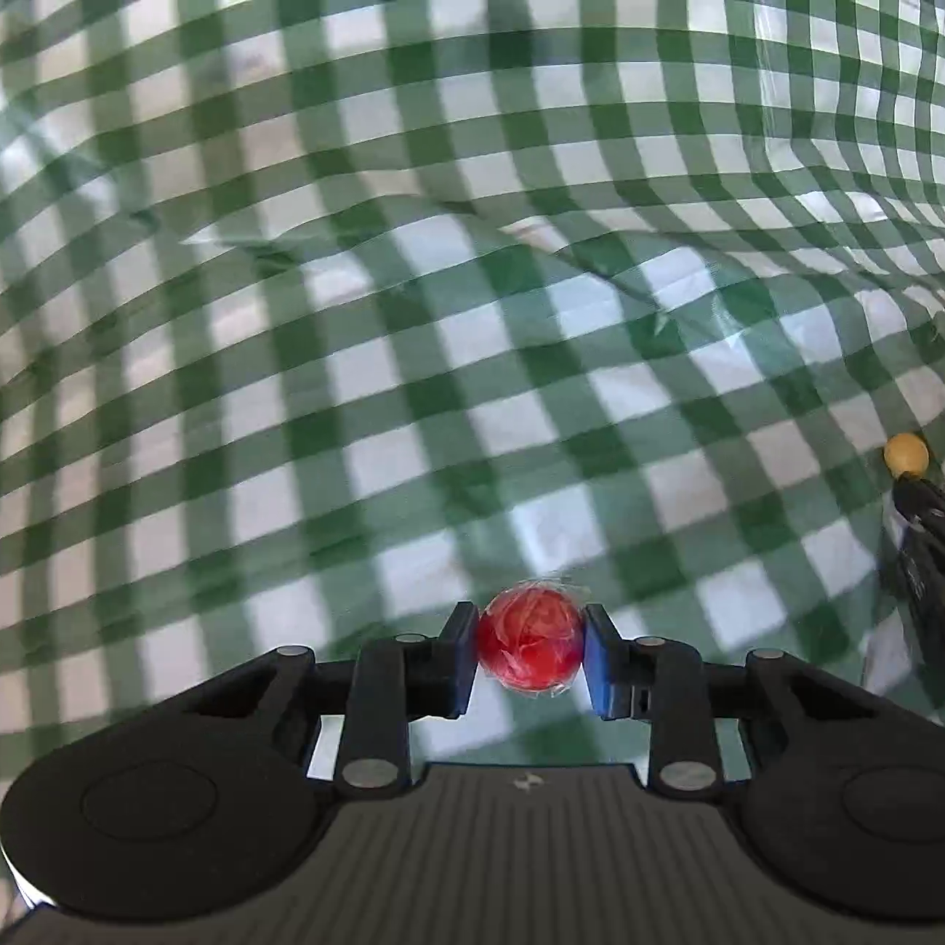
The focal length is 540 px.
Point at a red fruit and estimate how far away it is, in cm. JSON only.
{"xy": [528, 640], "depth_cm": 13.2}
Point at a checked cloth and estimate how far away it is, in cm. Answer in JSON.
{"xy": [476, 327], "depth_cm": 27.4}
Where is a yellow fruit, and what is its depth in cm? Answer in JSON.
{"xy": [906, 453], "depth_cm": 23.0}
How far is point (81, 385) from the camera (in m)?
0.239
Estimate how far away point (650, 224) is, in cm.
29.2
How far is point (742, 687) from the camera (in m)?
0.090
